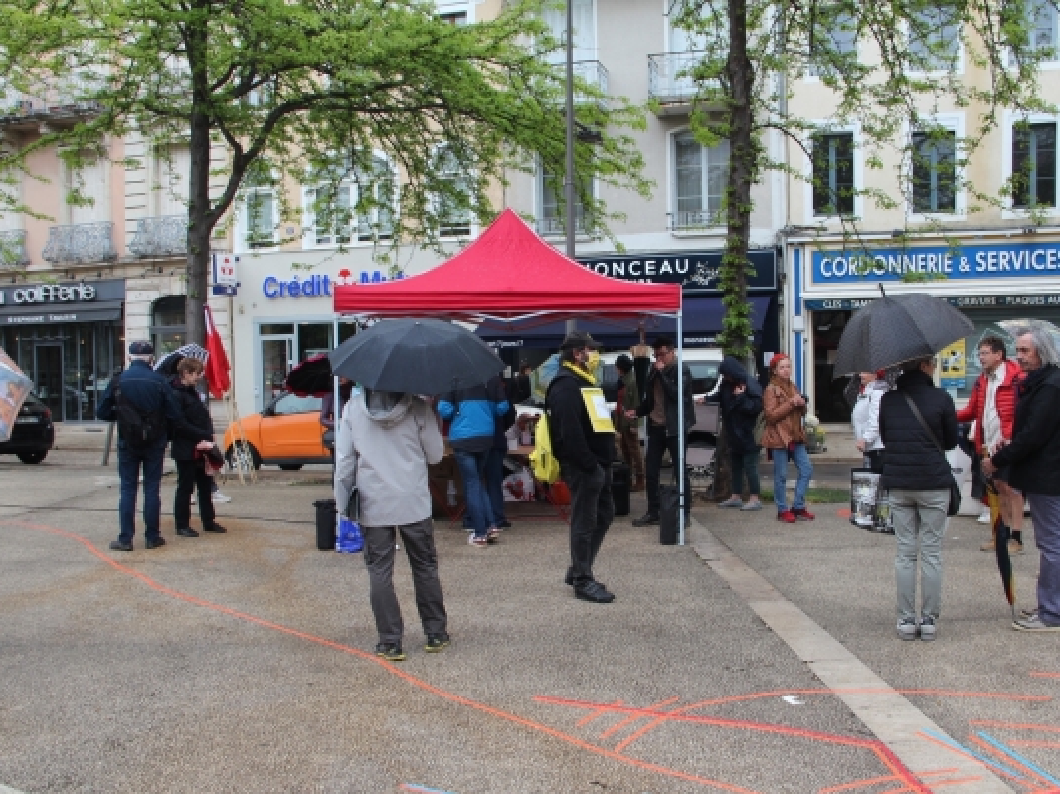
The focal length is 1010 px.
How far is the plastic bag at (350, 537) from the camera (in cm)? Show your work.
Opposite edges: (344, 516), (344, 553)
Physical size ≈ 32.1 cm
Size in pixels = 553 - 516 = 37 px
Depth = focal length * physical size / size in pixels = 1010 * 32.1 / 37 = 876.2 cm
